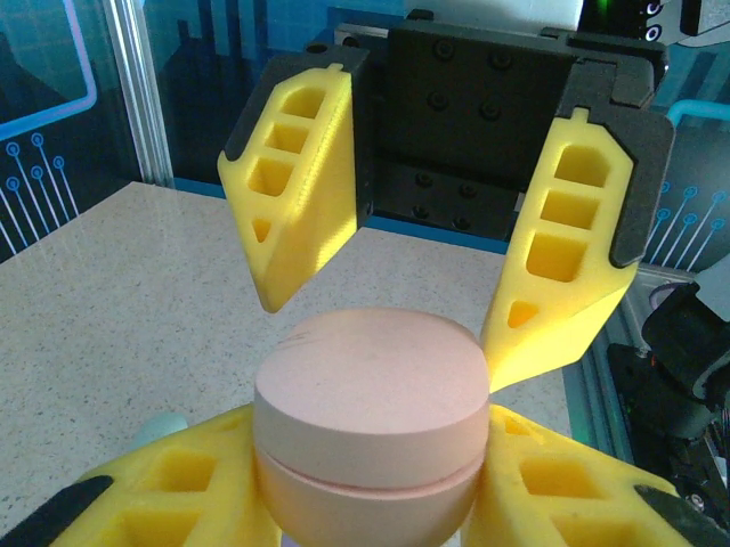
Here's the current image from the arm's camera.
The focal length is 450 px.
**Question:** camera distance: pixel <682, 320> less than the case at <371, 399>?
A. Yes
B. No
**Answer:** B. No

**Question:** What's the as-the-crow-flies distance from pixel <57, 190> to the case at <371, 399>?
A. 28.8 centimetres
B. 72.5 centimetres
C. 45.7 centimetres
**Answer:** B. 72.5 centimetres

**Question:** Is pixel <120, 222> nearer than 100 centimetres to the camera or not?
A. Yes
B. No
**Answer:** A. Yes

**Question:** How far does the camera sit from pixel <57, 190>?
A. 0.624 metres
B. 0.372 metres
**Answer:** A. 0.624 metres

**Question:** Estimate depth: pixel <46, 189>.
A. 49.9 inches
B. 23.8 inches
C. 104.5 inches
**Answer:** B. 23.8 inches

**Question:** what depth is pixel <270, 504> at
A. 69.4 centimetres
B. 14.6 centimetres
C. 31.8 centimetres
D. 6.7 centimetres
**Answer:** D. 6.7 centimetres

